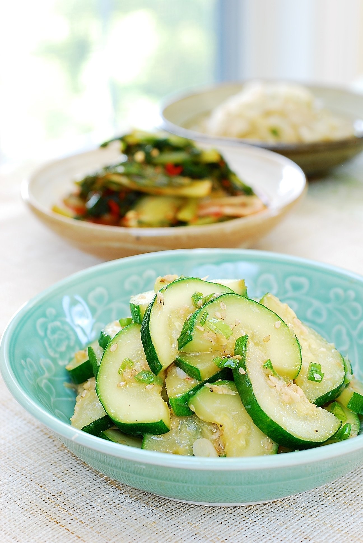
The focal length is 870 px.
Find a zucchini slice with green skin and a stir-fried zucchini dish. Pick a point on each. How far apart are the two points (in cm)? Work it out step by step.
Zucchini slice with green skin: pixel (239, 324), depth ≈ 34.6 cm
Stir-fried zucchini dish: pixel (214, 375), depth ≈ 33.6 cm
Gap across the image ≈ 2.2 cm
Depth gap = 34.6 − 33.6 = 1.0 cm
Distance = √(gap across the image² + depth gap²) = √(2.2² + 1.0²) = 2.4 cm
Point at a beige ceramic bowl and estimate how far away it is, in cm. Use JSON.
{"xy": [139, 241], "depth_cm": 48.7}
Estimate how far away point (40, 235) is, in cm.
58.9
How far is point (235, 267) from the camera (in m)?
0.449
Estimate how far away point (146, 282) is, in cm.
44.3
